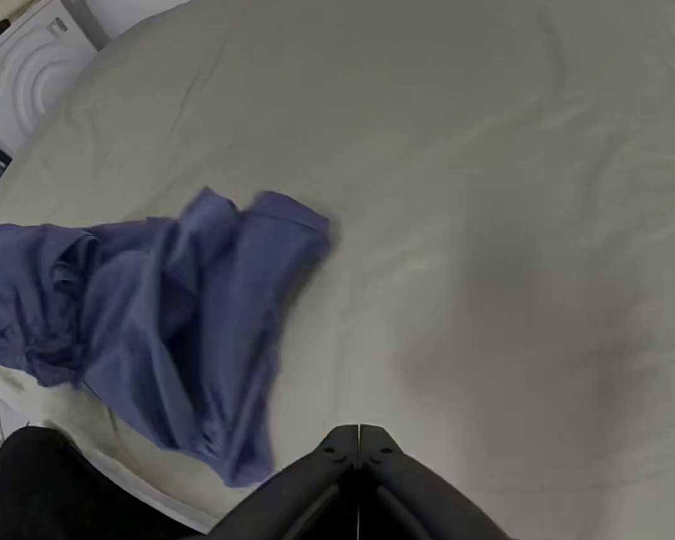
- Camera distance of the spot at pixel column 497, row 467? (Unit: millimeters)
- 156 millimeters
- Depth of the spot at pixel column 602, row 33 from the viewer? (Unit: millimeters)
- 274 millimeters
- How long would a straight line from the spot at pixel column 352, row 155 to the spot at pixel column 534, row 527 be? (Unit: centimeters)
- 28.1 centimeters
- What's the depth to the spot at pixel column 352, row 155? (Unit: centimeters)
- 27.7 centimeters
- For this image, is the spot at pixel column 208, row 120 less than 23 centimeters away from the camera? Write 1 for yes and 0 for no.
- 0
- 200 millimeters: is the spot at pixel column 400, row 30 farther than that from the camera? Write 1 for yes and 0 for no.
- 1
